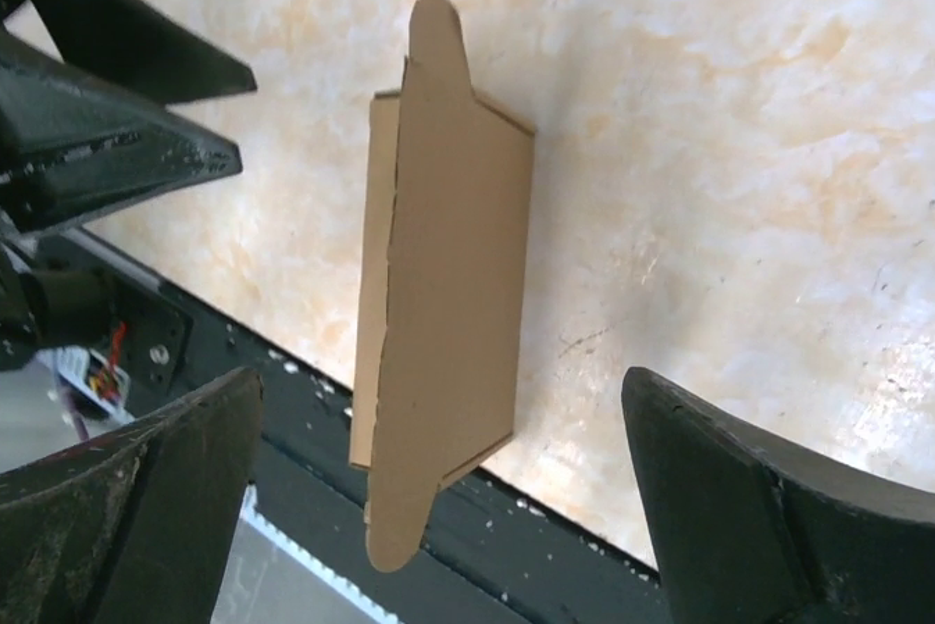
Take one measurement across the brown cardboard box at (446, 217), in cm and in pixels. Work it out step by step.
Actual size ≈ 21.3 cm
Opposite edges: (429, 510), (458, 18)
Size in the image = √((458 − 429)² + (510 − 18)²) = 493 px
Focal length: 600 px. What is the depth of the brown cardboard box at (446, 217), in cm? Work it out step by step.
Distance from the camera = focal length × actual size ÷ size in the image = 600 × 21.3 ÷ 493 = 25.9 cm
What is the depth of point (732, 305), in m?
0.302
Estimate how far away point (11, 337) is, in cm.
39.6
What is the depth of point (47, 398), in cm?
54.1
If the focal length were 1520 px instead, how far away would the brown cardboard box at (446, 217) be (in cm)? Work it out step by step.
Distance from the camera = focal length × actual size ÷ size in the image = 1520 × 21.3 ÷ 493 = 65.7 cm
